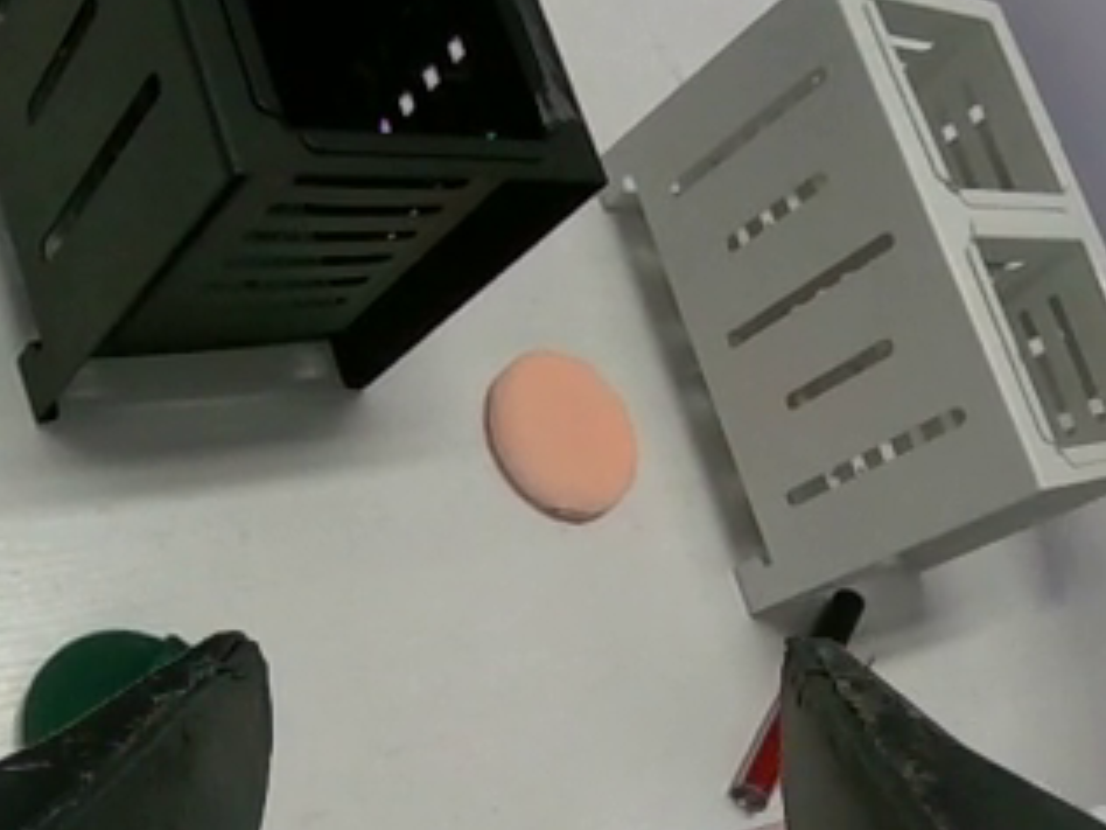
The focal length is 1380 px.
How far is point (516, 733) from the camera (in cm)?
42.9
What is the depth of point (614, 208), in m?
0.541
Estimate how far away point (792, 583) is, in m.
0.491
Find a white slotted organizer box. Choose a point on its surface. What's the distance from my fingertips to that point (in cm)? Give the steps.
Where the fingertips would meet: pixel (519, 665), depth ≈ 14.9 cm
White slotted organizer box: pixel (925, 355), depth ≈ 44.0 cm
Ahead = object depth - fingertip depth = 44.0 - 14.9 = 29.1 cm
Right of the fingertips ≈ 12.0 cm
Down from the fingertips ≈ -6.6 cm
Distance = √(ahead² + right² + down²) = √(29.1² + 12.0² + (-6.6)²) = 32.2 cm
